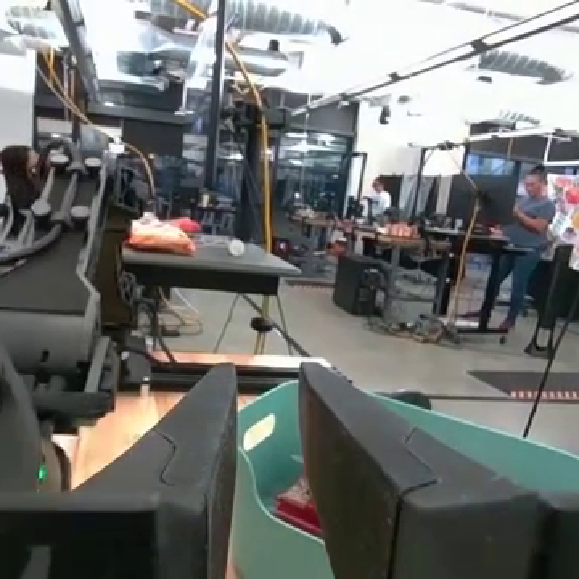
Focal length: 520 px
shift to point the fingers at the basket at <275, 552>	right 27 mm; down 242 mm
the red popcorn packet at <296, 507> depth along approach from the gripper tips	251 mm
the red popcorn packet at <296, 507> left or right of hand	right
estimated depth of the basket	363 mm
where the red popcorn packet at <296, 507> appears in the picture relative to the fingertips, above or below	below
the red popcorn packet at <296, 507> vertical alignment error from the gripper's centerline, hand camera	down 269 mm
